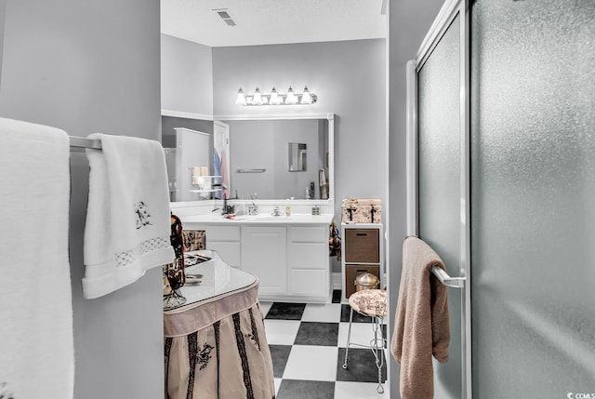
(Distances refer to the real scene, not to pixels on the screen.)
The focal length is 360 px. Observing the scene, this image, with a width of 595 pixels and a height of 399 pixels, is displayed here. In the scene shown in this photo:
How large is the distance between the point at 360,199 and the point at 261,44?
1985mm

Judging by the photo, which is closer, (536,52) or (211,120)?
(536,52)

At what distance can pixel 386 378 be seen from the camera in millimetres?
2145

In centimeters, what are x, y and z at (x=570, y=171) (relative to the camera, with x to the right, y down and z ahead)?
(40, -4, 53)

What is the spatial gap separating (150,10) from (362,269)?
9.34 ft

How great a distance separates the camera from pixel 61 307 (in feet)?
1.89

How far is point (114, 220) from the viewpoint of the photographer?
0.71 m

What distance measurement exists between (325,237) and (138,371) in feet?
8.07

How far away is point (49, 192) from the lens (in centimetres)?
56

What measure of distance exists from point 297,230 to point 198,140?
1481 millimetres

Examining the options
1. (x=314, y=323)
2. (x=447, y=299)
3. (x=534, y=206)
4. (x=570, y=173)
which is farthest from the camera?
(x=314, y=323)

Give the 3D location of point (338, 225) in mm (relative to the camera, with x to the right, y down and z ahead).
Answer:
(455, 286, 3973)

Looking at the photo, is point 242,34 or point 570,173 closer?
point 570,173

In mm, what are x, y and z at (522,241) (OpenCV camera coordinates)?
(419, 78, 672)

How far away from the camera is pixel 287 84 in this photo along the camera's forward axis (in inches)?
155

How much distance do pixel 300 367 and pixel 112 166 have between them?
1.97 m

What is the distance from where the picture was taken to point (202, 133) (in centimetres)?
390

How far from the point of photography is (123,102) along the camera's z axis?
904 mm

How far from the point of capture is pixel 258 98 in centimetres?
389

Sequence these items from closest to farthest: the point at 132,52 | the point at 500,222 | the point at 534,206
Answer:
the point at 534,206 → the point at 500,222 → the point at 132,52

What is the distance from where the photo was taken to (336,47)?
3.84 meters

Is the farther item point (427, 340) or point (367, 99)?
point (367, 99)

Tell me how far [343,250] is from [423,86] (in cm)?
210
